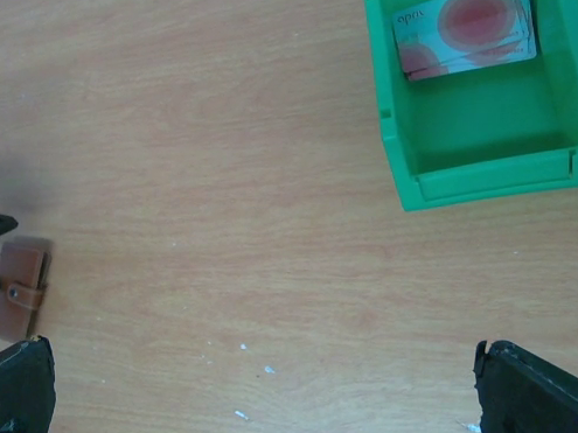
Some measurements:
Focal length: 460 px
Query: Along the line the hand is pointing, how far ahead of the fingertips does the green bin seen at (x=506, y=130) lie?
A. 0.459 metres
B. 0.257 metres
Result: B. 0.257 metres
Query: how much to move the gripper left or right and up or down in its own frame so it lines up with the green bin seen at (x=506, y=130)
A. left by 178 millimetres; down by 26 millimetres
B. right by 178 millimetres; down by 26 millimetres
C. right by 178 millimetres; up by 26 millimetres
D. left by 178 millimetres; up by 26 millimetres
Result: B. right by 178 millimetres; down by 26 millimetres
